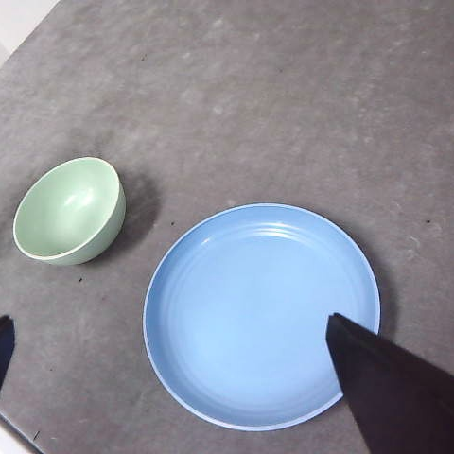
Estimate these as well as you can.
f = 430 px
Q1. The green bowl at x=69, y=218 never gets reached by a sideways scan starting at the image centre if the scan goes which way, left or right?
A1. right

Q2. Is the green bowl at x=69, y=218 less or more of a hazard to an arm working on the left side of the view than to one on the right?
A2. more

